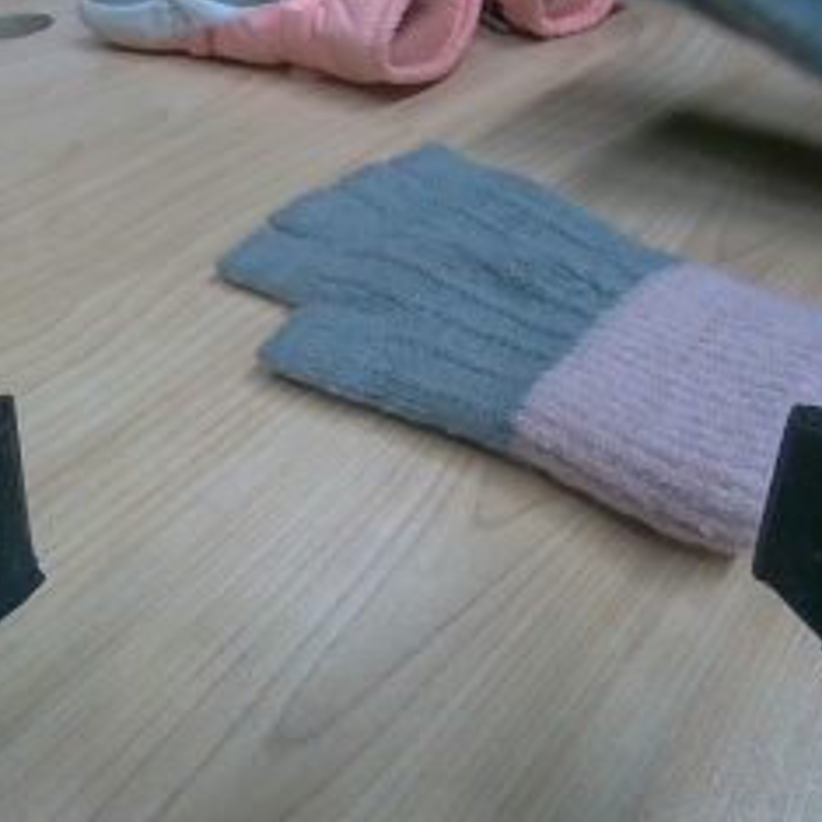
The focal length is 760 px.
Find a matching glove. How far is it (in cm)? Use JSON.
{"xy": [369, 33], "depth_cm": 29.9}
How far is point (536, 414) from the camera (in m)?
0.160
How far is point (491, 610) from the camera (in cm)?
14.1
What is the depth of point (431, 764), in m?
0.120
